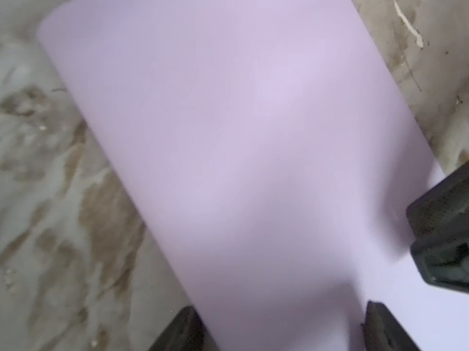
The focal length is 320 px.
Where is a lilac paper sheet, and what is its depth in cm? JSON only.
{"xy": [231, 85], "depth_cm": 10.2}
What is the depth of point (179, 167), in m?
0.097
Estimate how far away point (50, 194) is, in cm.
9.1
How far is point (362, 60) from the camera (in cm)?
11.3
